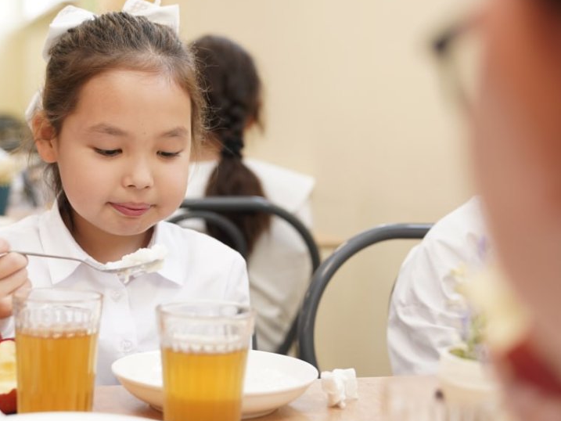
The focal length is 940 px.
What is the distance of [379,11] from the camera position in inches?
102

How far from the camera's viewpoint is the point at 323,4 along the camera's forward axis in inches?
117

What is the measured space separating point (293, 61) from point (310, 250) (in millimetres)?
1364

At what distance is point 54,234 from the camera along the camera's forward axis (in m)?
1.52

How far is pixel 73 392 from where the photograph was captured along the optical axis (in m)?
0.93

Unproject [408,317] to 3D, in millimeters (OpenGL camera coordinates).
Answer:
(205, -173, -1539)

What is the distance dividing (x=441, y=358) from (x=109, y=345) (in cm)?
70

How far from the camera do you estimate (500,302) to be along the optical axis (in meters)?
0.54

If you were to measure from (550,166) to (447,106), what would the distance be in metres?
0.06

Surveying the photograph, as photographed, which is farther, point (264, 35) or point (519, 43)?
point (264, 35)

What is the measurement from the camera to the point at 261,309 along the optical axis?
2.63 m

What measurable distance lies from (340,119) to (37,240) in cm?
153

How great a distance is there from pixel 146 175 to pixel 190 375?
0.59m

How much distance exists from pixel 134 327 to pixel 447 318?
0.49 m

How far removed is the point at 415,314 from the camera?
1542mm

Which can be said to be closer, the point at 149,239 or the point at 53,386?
the point at 53,386

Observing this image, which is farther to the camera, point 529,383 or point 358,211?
point 358,211

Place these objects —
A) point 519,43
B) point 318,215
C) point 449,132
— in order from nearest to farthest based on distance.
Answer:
point 519,43 < point 449,132 < point 318,215

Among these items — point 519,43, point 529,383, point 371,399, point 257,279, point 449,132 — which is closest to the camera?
point 519,43

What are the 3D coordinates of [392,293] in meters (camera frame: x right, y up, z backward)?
(0.19, -0.14, -1.58)

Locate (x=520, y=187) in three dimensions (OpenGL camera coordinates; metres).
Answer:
(0.07, 0.01, -0.30)

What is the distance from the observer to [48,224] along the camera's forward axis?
1531mm

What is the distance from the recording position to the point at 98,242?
1582 millimetres
